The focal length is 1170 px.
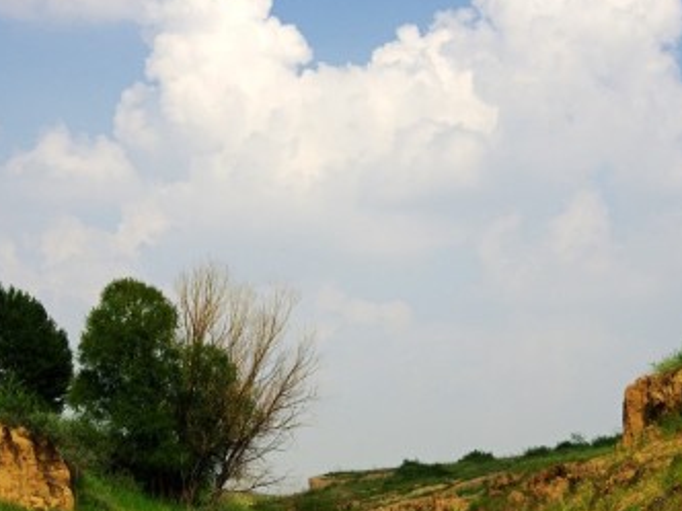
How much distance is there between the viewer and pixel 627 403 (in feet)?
60.0

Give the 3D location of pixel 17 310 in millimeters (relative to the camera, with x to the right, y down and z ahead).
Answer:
(-10707, 1842, 38879)

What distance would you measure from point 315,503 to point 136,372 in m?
7.29

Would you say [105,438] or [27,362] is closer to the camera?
[105,438]

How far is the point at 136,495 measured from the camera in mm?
30908

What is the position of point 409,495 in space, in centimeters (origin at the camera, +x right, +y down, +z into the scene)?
(269, 942, 4568)

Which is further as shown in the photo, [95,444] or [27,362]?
[27,362]

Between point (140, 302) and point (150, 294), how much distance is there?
46cm

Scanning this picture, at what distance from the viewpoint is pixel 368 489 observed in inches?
2100

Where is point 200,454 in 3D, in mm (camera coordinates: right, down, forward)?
(-4141, 5864, 34381)

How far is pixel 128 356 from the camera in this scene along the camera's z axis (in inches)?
1314

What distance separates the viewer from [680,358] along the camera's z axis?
18736 mm

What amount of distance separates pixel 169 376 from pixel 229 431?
2.58 meters

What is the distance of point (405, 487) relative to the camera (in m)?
50.1

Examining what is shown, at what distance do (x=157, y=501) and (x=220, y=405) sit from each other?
394 centimetres

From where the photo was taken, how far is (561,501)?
681 inches

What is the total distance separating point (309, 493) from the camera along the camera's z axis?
39103 mm

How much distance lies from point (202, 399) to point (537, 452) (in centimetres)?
2251

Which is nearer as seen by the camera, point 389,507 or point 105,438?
point 105,438

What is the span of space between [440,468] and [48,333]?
24.0 m

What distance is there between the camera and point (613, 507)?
14916mm
